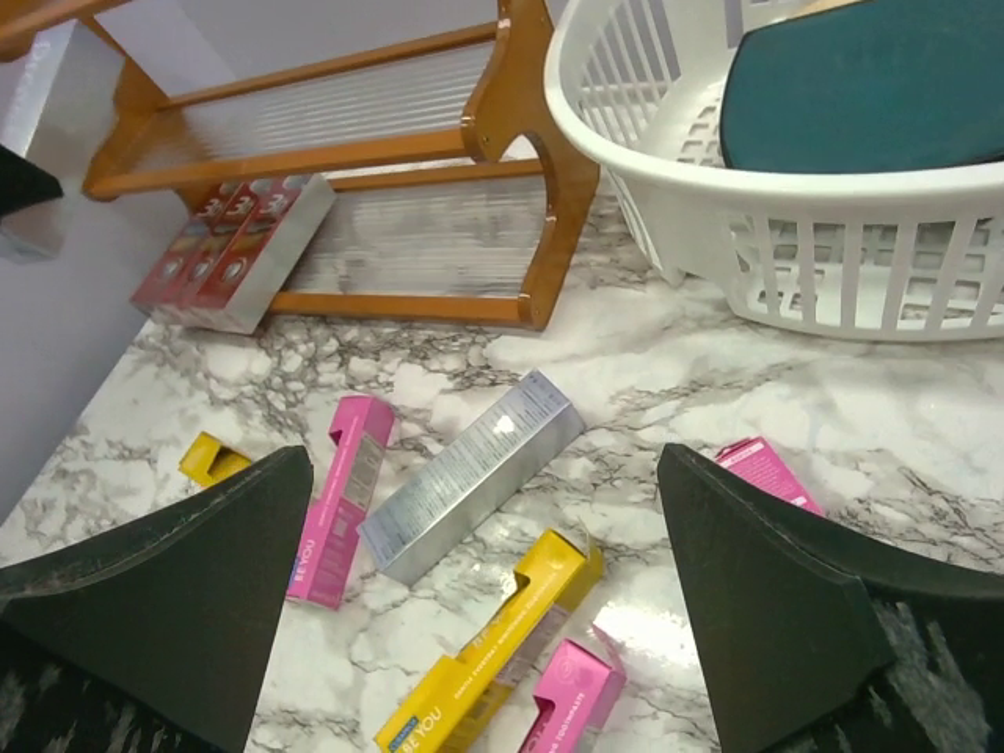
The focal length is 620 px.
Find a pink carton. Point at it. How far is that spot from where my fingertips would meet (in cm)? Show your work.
Where the fingertips would meet: at (480, 461), depth: about 14.9 cm
Pink carton: at (364, 419), depth: about 47.9 cm
Forward = object depth - fingertip depth = 47.9 - 14.9 = 33.0 cm
Right of the fingertips: about -10.4 cm
Down from the fingertips: about 1.1 cm
Straight-line distance = sqrt(forward^2 + right^2 + down^2) = sqrt(33.0^2 + (-10.4)^2 + 1.1^2) = 34.6 cm
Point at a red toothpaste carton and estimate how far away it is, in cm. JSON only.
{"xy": [231, 301], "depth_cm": 59.1}
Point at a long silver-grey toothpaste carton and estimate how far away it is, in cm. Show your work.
Pixel: (531, 424)
Opposite edges: (375, 562), (563, 395)
Apparent size = sqrt((563 - 375)^2 + (562 - 395)^2) = 251 px
Actual size: about 16.6 cm
Depth = focal length * actual size / apparent size = 620 * 16.6 / 251 = 41.0 cm
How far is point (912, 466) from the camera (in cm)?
34.4
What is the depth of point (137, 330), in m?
0.792
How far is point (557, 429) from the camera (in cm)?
42.0
